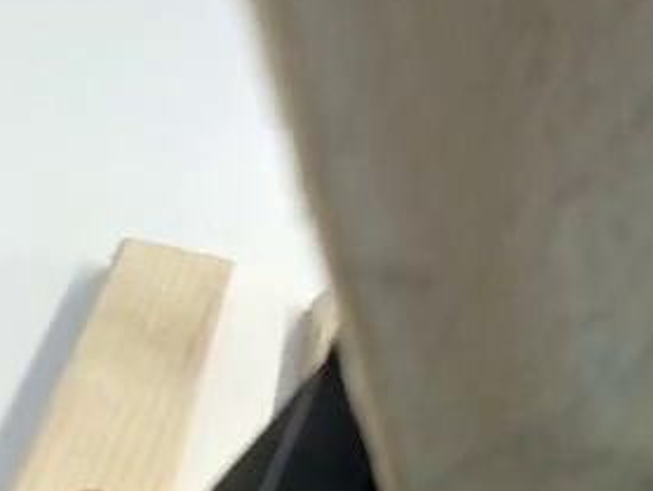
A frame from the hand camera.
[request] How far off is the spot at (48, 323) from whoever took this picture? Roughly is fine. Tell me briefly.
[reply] Depth: 11 inches.
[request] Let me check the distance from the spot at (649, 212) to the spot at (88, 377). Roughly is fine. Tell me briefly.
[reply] It comes to 8 inches.
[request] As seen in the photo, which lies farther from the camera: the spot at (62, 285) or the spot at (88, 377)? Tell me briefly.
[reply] The spot at (62, 285) is further.
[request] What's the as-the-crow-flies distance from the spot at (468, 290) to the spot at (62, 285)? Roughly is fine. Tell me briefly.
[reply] Estimated: 10 inches.
